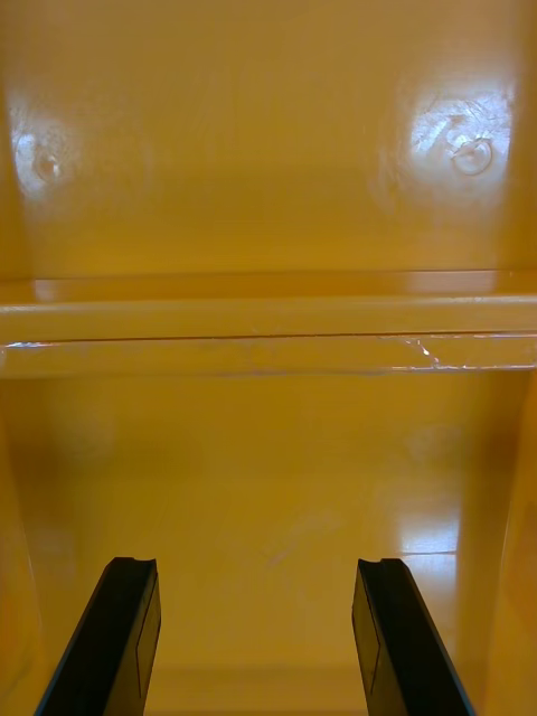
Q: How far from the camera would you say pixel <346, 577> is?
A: 28.2 centimetres.
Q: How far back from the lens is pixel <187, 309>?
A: 17.3 centimetres.
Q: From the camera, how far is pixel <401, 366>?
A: 17.8 centimetres.
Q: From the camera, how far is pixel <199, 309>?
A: 17.3 centimetres.
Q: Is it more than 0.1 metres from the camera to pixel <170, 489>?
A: Yep.
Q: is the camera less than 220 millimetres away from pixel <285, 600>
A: Nope.
